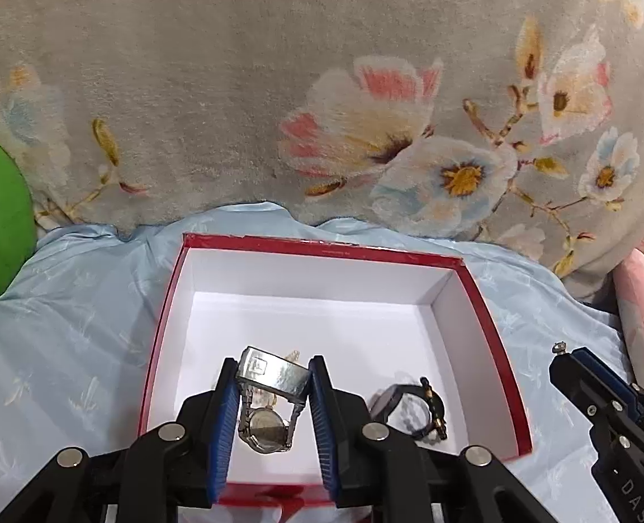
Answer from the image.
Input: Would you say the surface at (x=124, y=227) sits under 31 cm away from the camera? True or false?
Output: false
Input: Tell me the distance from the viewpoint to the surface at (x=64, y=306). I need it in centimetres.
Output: about 32.4 cm
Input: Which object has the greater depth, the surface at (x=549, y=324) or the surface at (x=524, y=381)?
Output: the surface at (x=549, y=324)
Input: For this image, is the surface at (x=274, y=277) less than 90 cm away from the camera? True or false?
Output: true
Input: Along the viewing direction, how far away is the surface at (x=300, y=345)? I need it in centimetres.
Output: about 37.3 cm
